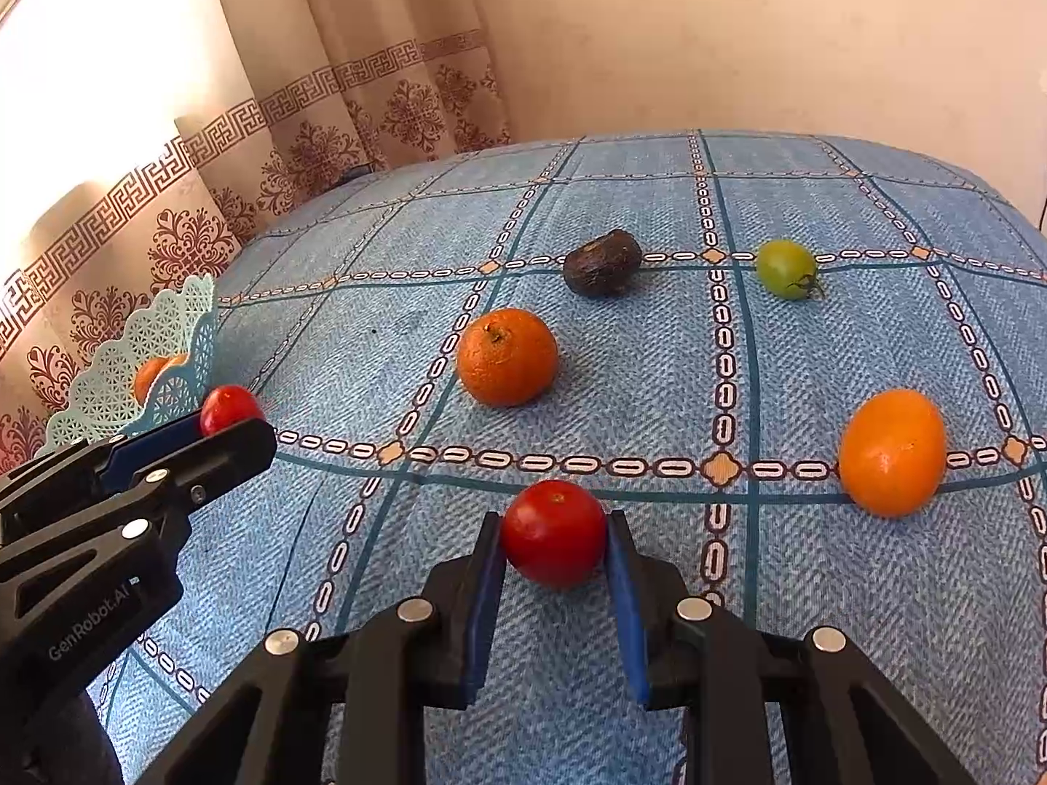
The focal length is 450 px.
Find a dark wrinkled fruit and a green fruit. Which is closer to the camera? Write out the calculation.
Dark wrinkled fruit: pixel (604, 263), depth ≈ 19.1 cm
Green fruit: pixel (786, 266), depth ≈ 17.1 cm
Compare the depths: 17.1 < 19.1
Answer: green fruit
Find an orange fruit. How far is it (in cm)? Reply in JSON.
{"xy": [892, 457], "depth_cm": 9.9}
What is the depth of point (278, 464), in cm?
17.7
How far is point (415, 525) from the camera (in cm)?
14.7
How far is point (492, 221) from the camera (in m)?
0.286
